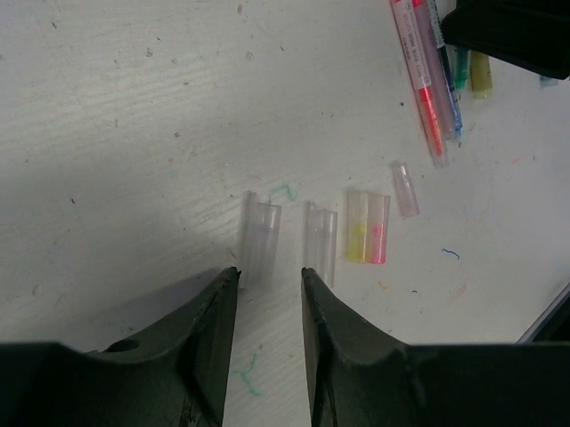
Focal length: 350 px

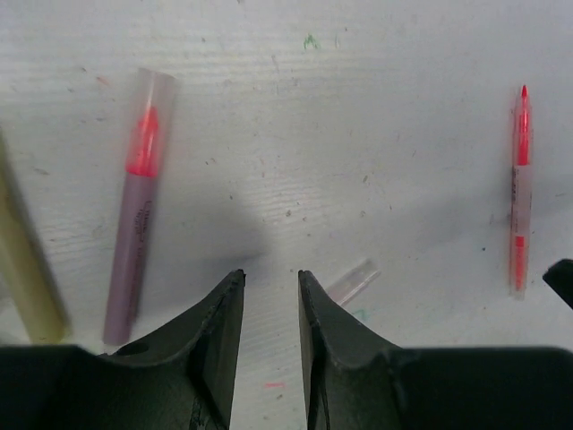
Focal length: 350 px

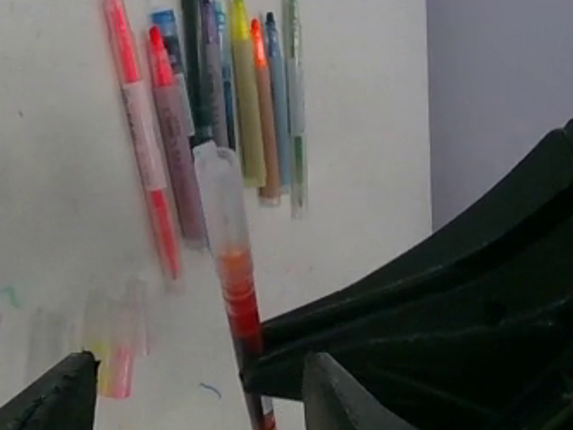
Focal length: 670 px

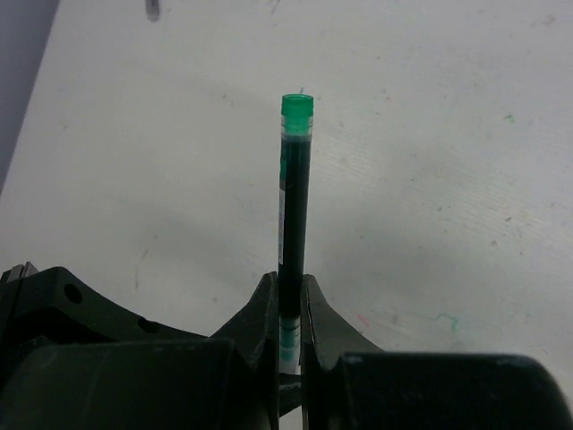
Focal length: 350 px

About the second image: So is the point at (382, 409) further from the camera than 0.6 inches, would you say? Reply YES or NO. YES
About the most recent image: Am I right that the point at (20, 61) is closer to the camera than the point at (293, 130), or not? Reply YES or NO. NO
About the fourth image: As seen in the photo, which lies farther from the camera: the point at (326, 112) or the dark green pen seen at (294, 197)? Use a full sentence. From the camera's viewpoint, the farther of the point at (326, 112) and the dark green pen seen at (294, 197) is the point at (326, 112).
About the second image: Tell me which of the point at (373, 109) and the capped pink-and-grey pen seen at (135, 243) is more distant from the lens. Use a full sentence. Seen from the camera, of the point at (373, 109) and the capped pink-and-grey pen seen at (135, 243) the further one is the point at (373, 109).
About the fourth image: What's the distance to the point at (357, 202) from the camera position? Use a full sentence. The point at (357, 202) is at a depth of 10.9 inches.
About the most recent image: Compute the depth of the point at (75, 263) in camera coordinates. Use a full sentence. The point at (75, 263) lies at roughly 15.6 inches from the camera.
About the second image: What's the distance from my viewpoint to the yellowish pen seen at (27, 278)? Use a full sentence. The z-distance from the camera to the yellowish pen seen at (27, 278) is 5.2 inches.
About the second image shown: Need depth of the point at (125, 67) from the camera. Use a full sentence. The distance from the camera to the point at (125, 67) is 5.0 inches.
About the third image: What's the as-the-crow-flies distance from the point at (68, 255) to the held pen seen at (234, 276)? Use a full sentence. The direct distance between the point at (68, 255) and the held pen seen at (234, 276) works out to 3.9 inches.
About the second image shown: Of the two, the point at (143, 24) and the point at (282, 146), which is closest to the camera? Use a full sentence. Comparing how far the point at (143, 24) and the point at (282, 146) are from the camera, the nearer is the point at (143, 24).
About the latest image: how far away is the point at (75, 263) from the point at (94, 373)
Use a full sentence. The distance separating the point at (94, 373) and the point at (75, 263) is roughly 16.9 inches.
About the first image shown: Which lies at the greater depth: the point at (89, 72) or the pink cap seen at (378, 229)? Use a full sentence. Comparing the pink cap seen at (378, 229) and the point at (89, 72), the more distant object is the pink cap seen at (378, 229).
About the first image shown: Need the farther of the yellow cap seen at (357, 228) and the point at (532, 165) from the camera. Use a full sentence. For the yellow cap seen at (357, 228) versus the point at (532, 165), the deeper object is the point at (532, 165).
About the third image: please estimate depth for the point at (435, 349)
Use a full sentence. Relative to the camera, the point at (435, 349) sits at a depth of 7.8 inches.
